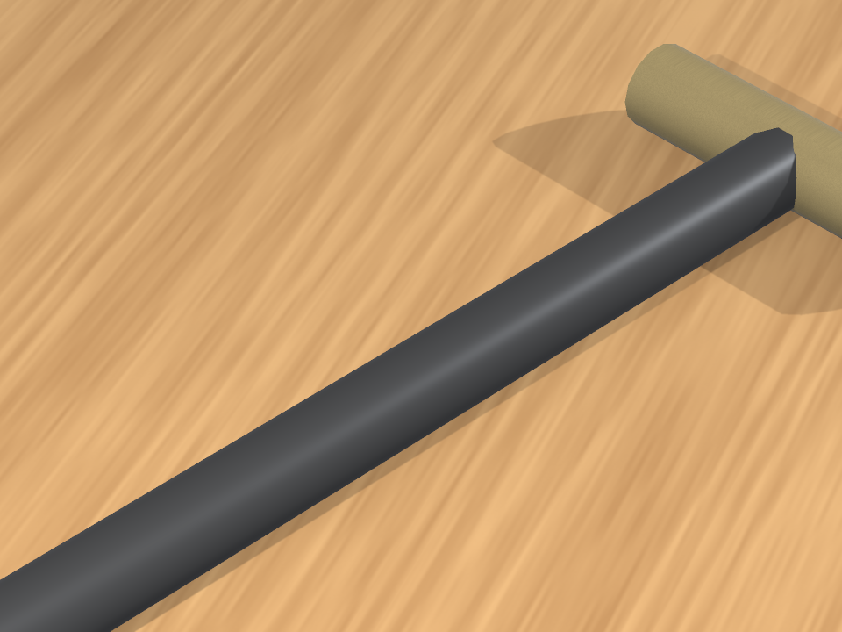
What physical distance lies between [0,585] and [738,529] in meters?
0.189

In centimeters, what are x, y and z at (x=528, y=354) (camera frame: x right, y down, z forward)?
(2.9, 1.0, 78.6)

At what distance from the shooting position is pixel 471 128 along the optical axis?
89.7 cm

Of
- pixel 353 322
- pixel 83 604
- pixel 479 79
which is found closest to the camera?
pixel 83 604

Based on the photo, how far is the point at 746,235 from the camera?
2.751 ft

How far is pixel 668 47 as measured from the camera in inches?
34.76

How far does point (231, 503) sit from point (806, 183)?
21.0 centimetres

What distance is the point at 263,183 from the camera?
2.869 ft

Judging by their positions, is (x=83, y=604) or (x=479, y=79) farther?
(x=479, y=79)

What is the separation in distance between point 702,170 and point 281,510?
0.573ft

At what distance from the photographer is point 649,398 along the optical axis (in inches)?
31.28

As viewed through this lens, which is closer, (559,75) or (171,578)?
(171,578)

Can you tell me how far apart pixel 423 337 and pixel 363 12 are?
20.3 centimetres

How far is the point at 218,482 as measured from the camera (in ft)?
2.397

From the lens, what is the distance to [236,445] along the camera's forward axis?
0.743m

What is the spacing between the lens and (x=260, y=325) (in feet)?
2.694

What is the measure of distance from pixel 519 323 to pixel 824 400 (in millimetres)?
85

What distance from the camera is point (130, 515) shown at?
0.721m

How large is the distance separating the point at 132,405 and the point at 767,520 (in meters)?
0.174

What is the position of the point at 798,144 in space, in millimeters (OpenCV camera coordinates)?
(108, -49, 845)

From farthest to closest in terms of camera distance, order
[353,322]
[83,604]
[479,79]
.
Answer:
1. [479,79]
2. [353,322]
3. [83,604]

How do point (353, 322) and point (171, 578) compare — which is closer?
point (171, 578)

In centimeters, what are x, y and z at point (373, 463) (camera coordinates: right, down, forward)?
(-1.2, 3.8, 75.9)
